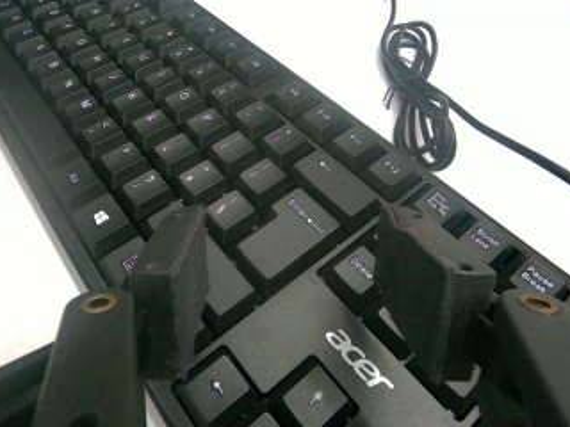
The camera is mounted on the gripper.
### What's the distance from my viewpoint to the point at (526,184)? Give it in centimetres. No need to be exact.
18

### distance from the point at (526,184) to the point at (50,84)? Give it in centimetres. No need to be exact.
23

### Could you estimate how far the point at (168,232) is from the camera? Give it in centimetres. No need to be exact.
8

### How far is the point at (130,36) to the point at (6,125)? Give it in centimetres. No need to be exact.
8

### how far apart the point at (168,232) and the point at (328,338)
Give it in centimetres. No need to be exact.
6

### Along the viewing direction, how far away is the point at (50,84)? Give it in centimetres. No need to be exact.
17

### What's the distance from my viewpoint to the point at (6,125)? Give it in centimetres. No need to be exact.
17

